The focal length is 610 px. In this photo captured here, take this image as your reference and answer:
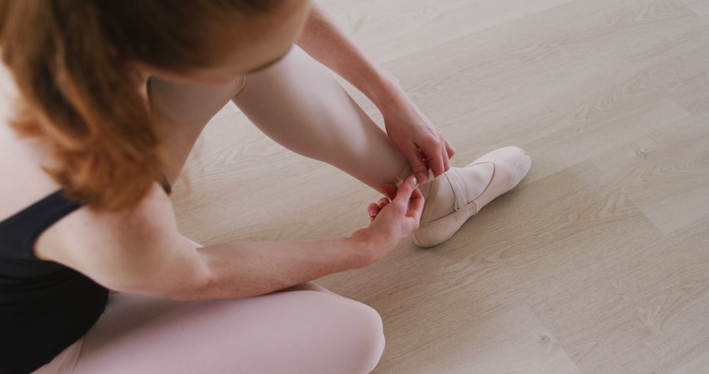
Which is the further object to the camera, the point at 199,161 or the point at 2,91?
the point at 199,161

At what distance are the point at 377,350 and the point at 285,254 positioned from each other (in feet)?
0.64

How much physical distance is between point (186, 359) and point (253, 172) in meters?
0.54

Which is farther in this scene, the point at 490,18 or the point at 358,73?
the point at 490,18

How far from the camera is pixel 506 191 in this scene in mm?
1192

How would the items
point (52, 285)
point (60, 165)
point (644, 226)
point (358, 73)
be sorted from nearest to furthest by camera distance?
1. point (60, 165)
2. point (52, 285)
3. point (358, 73)
4. point (644, 226)

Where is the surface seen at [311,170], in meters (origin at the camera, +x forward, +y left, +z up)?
(1.23, 0.09, 0.03)

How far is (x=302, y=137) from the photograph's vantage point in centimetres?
93

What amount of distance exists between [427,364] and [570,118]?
63 cm

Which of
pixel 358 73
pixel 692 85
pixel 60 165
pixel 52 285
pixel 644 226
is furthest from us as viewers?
pixel 692 85

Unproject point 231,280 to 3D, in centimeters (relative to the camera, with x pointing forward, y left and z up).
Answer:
(76, 15, -12)

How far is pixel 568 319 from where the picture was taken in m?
1.05

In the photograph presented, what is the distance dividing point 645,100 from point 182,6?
120cm

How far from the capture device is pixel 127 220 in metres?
0.55

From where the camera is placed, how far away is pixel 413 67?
139 cm

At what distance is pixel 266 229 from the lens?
116 cm

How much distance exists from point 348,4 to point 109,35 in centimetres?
117

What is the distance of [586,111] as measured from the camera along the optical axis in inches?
51.7

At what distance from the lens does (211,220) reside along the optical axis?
1172 millimetres

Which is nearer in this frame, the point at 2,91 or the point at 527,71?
the point at 2,91

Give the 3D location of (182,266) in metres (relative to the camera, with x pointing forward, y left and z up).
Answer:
(0.66, 0.19, -0.09)

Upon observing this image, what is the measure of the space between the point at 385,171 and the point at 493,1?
0.74m

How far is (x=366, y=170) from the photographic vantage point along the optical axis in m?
1.00
